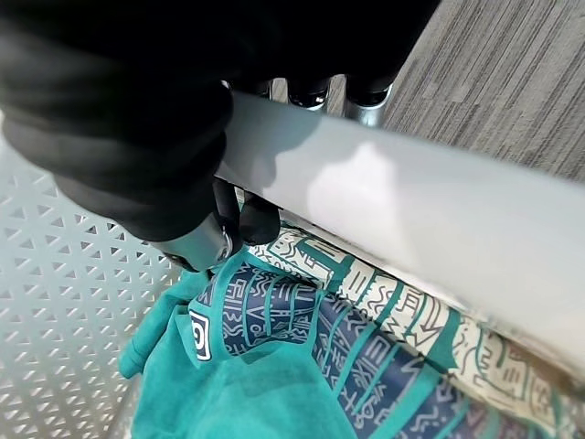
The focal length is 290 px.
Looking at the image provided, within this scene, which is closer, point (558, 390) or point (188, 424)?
point (558, 390)

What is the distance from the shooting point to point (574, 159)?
570mm

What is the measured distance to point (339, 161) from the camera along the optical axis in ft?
0.24

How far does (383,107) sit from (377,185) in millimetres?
65

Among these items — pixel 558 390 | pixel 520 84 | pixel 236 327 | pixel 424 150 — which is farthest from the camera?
pixel 520 84

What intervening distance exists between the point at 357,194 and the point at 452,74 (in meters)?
0.98

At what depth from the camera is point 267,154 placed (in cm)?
8.5

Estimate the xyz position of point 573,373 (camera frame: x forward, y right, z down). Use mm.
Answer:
(94, 99, 47)

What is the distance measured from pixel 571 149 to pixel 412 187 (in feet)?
2.54

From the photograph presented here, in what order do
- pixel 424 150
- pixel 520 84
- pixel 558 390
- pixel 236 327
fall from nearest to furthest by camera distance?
pixel 424 150, pixel 558 390, pixel 236 327, pixel 520 84

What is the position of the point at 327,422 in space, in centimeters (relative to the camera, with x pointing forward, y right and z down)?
(13.0, 2.2, 8.5)

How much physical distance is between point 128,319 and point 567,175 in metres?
0.80

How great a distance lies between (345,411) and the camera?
12.8 centimetres

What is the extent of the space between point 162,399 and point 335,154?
0.17m

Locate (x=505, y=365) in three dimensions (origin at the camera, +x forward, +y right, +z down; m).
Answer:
(0.103, 0.081, 0.048)

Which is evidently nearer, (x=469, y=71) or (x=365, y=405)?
(x=365, y=405)

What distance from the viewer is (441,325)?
0.374 feet

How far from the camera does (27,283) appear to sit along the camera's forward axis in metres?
0.18

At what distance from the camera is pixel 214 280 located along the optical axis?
159 millimetres

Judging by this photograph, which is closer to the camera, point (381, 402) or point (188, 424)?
point (381, 402)

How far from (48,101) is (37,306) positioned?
0.20 meters

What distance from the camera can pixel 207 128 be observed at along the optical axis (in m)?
0.06

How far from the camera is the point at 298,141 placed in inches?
3.14
